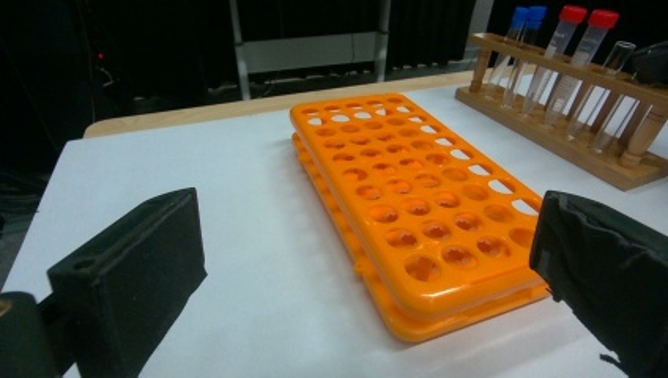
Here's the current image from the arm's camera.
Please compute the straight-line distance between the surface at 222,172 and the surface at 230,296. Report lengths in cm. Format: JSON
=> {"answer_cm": 14.6}
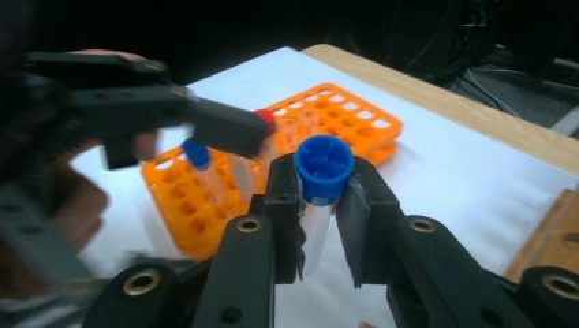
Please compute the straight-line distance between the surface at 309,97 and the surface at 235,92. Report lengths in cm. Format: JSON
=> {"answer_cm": 15.8}
